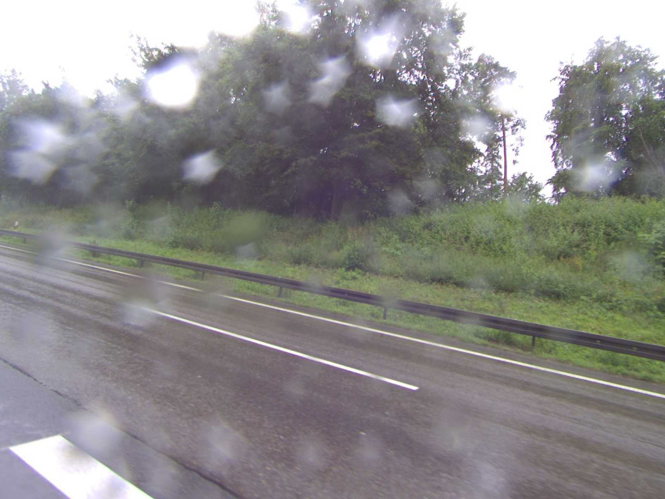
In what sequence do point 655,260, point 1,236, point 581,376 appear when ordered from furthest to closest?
point 1,236, point 655,260, point 581,376

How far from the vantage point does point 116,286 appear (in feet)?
38.1

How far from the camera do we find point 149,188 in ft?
115

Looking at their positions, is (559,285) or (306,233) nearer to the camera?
(559,285)

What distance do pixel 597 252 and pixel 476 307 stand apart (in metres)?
5.50

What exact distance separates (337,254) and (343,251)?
363 millimetres

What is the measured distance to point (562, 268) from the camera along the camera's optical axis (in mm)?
13260

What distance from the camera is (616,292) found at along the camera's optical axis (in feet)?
37.3

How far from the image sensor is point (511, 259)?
13.6 meters

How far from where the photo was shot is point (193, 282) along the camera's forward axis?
52.2 ft

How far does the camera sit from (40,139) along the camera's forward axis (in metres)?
35.5

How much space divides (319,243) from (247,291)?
6.08 meters

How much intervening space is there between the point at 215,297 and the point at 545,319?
9.26 meters

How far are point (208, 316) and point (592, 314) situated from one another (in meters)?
9.88

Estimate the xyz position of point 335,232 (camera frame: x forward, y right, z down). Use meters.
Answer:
(18.83, 0.17, -0.75)

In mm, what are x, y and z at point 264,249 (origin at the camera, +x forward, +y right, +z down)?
(19061, -3131, -8)

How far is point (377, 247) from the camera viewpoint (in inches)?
726

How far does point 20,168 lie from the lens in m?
41.9

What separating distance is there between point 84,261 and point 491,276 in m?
17.2

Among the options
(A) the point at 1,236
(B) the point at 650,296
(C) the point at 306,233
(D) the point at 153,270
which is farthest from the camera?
(A) the point at 1,236

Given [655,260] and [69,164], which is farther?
[69,164]

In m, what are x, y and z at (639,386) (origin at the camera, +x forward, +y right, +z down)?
(7.77, 6.09, 2.62)
